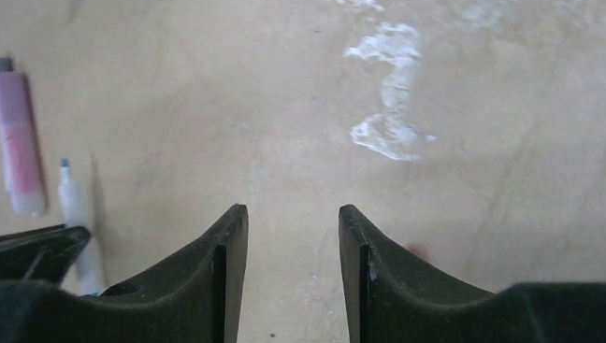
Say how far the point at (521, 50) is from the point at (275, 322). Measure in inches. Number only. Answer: 7.3
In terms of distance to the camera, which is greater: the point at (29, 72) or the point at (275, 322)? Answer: point at (29, 72)
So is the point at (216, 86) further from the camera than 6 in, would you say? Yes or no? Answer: Yes.
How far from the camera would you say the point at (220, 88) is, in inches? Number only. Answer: 8.9
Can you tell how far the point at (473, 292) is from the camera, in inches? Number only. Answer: 2.9
